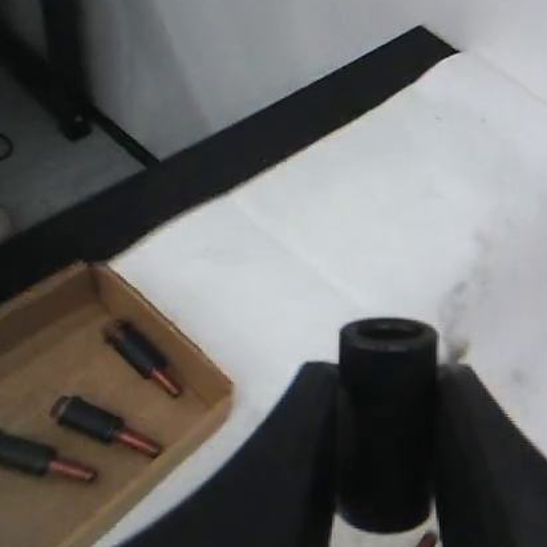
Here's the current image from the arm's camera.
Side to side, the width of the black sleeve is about 1.6 centimeters.
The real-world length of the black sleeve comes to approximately 3.5 centimeters.
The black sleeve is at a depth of 10.6 centimeters.
